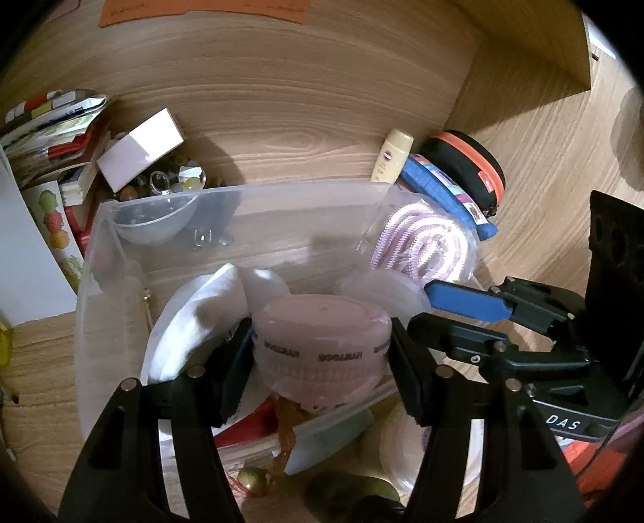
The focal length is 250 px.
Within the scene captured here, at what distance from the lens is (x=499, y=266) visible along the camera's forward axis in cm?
33.4

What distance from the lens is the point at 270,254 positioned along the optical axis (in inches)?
9.14

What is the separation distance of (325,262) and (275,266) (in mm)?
50

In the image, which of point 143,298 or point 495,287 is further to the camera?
point 143,298

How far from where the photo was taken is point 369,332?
0.081 meters

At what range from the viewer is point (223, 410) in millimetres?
64

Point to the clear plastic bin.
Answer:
[242, 193]

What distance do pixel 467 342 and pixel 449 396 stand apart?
46 millimetres

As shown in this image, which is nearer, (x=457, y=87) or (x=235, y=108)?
(x=235, y=108)

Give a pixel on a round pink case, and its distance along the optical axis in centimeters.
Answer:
(322,326), 8.1 centimeters

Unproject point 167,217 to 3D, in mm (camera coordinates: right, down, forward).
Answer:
(-115, -32, 157)

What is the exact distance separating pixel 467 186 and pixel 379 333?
33.2 cm

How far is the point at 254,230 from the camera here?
0.684 ft

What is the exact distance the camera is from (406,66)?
255 millimetres

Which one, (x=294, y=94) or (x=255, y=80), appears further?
(x=294, y=94)

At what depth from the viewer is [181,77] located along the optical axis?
0.158 m

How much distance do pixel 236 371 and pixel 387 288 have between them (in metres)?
0.099

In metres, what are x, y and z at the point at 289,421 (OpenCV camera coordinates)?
(-0.012, 0.061, 0.079)

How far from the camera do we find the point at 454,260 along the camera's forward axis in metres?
0.164

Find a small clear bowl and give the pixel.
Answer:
(153, 225)
